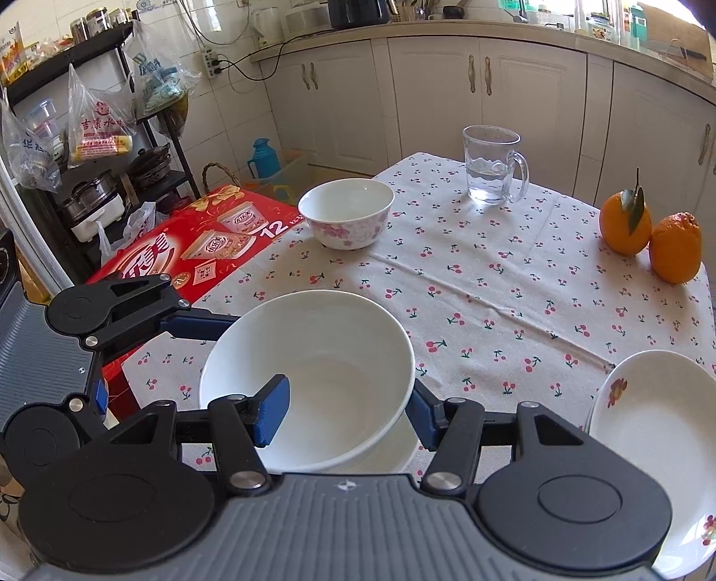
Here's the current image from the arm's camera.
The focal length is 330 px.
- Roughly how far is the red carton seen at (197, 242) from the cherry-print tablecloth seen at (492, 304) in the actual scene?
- ~47.5 cm
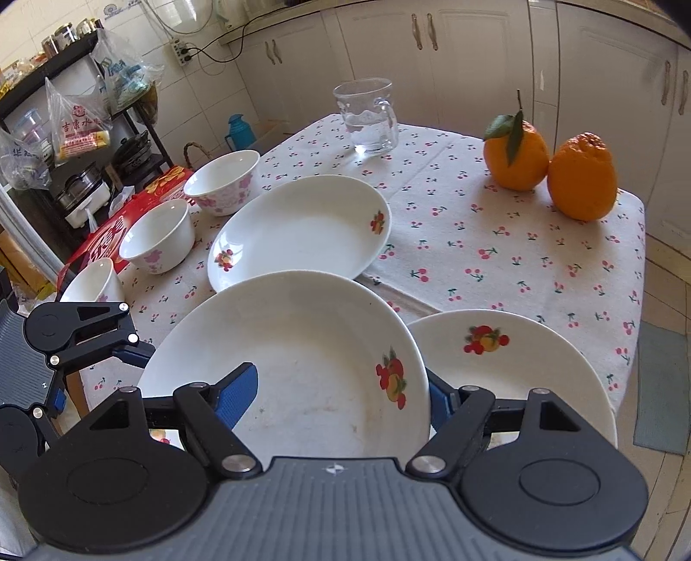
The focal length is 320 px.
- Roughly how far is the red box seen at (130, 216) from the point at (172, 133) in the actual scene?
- ~119.8 cm
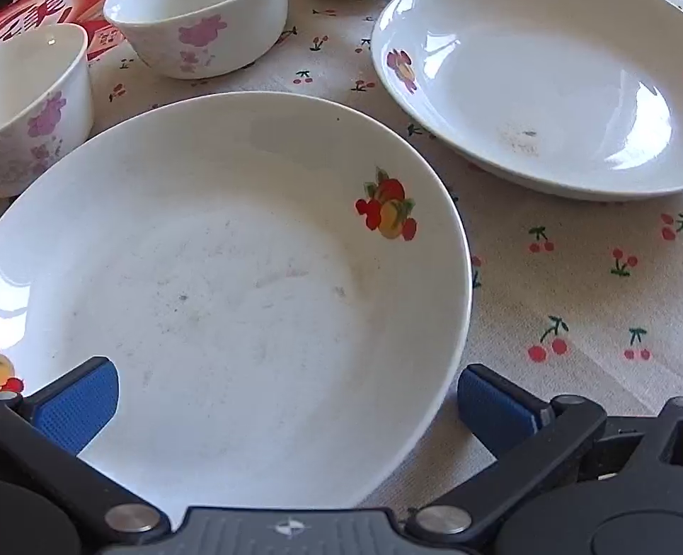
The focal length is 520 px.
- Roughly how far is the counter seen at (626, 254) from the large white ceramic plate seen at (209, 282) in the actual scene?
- ~15.7 cm
